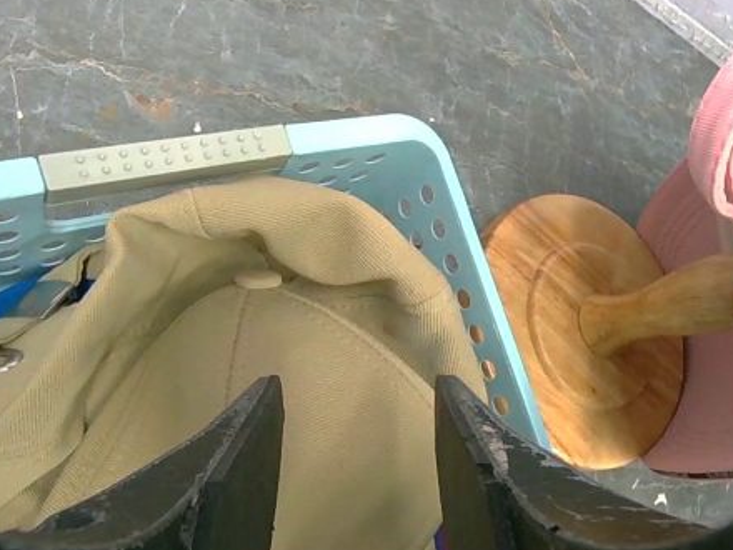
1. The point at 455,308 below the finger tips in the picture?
No.
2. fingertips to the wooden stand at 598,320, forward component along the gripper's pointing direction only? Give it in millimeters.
It's 129 mm.
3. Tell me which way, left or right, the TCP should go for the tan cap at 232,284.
Looks like left.
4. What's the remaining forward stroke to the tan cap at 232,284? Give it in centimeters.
Roughly 6.9 cm.
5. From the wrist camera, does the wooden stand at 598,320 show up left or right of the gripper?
Hmm, right.
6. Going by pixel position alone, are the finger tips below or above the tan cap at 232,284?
In the picture, the finger tips are below the tan cap at 232,284.
